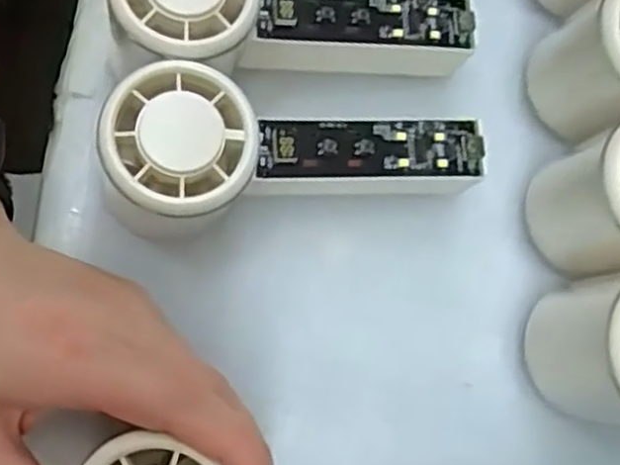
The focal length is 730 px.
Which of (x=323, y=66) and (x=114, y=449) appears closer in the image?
(x=114, y=449)

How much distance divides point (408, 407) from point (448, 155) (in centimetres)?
10.1

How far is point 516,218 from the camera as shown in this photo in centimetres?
33.0

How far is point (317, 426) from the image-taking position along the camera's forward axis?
0.963 feet

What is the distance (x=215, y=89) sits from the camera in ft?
0.86

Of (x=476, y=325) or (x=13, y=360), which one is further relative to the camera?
(x=476, y=325)

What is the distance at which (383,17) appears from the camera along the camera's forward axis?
1.015 ft

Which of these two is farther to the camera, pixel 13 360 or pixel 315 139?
pixel 315 139

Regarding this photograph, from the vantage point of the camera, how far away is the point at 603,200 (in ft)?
0.95

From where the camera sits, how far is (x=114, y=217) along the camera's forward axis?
0.975ft

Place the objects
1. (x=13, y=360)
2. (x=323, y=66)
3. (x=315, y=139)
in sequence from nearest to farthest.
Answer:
(x=13, y=360)
(x=315, y=139)
(x=323, y=66)

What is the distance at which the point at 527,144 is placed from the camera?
0.34 meters

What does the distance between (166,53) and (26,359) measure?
0.12 meters

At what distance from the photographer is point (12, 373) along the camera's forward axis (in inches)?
8.51

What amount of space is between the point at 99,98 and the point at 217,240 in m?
0.08

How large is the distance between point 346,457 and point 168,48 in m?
0.17

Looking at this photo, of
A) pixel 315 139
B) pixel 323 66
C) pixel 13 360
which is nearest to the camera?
pixel 13 360

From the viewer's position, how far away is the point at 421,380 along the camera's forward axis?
0.30 m

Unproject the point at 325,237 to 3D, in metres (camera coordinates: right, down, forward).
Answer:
(0.005, 0.002, 0.311)

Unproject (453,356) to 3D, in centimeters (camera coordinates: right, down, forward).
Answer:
(5.7, 5.1, 31.0)

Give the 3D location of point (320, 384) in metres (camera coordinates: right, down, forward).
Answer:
(0.003, 0.061, 0.298)

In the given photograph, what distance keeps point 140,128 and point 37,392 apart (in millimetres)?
96

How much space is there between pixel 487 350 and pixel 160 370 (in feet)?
0.48
